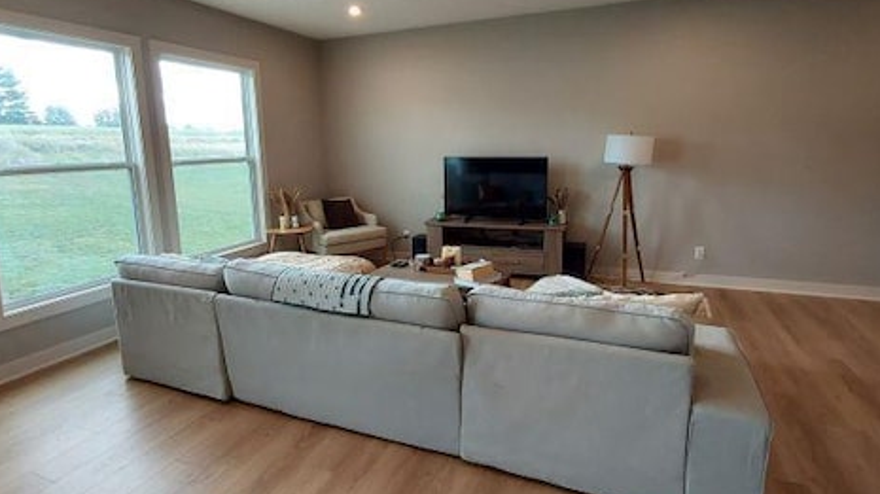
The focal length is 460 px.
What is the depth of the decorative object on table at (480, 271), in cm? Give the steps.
Edges: (454, 275), (499, 272)
Actual span ≈ 31.6 cm
Span in pixels = √((499 − 454)² + (275 − 272)²) = 45 px
Distance = focal length × actual span / span in pixels = 460 × 31.6 / 45 = 323.0 cm
